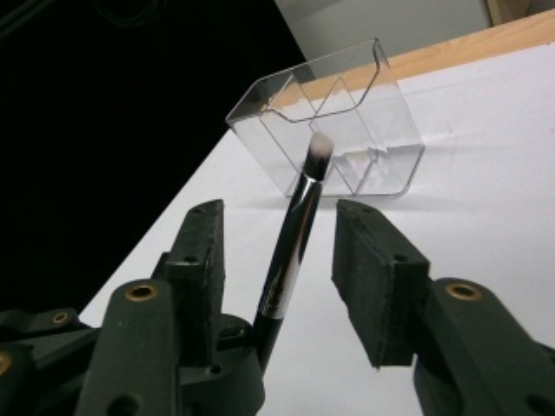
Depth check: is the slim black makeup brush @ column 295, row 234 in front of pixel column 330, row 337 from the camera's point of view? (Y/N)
Y
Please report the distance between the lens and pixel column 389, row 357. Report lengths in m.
0.081 meters.
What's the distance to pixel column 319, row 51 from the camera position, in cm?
Around 156.6 centimeters.
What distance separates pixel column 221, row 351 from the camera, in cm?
Estimated at 10.5 centimeters.
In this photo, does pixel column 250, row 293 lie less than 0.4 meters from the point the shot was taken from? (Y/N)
Y
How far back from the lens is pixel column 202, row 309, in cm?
I'd say 7.5 centimeters.
